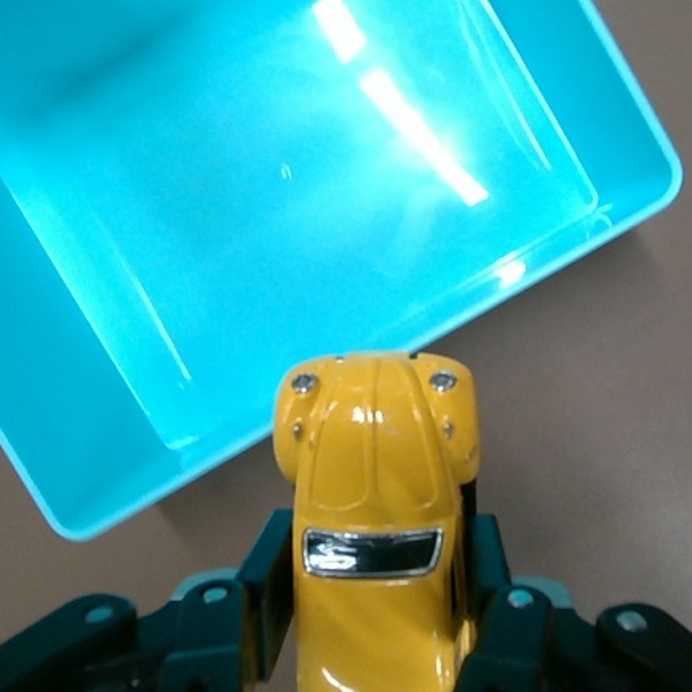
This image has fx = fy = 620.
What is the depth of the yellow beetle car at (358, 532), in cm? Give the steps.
Actual size ≈ 3.8 cm
Opposite edges: (293, 532), (464, 532)
Size in the image = 464 - 293 = 171 px
Depth = focal length * actual size / size in the image = 620 * 3.8 / 171 = 13.8 cm
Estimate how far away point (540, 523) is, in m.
0.373
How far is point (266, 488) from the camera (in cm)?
38.2
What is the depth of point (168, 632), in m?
0.113
